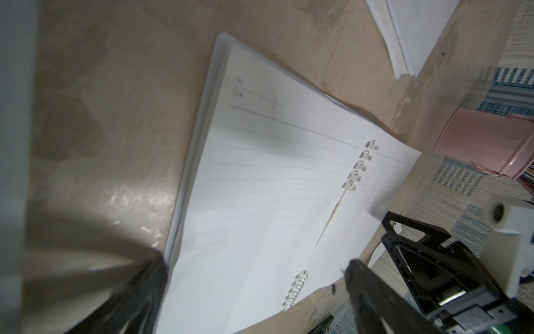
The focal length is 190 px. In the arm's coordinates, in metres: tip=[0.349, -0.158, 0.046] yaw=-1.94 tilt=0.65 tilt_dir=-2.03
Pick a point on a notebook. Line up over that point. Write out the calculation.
Notebook: at (288, 158)
Spot straight below the gripper: (232, 232)
Offset right in the picture ≈ 0.042 m
Offset up in the picture ≈ 0.036 m
Picture right, in the arm's axes = (cos(yaw), sin(yaw)) = (cos(-1.94), sin(-1.94)) = (-0.361, -0.933)
Picture up, in the arm's axes = (-sin(yaw), cos(yaw)) = (0.933, -0.361)
Move = offset right · picture right + offset up · picture up = 0.042 · (-0.361, -0.933) + 0.036 · (0.933, -0.361) = (0.018, -0.052) m
New position = tip + move = (0.349, -0.158) + (0.018, -0.052) = (0.367, -0.210) m
Distance to move = √(0.018² + (-0.052)²) = 0.055 m
Lined up already (within 0.02 m)? 0.055 ≥ 0.02, so no
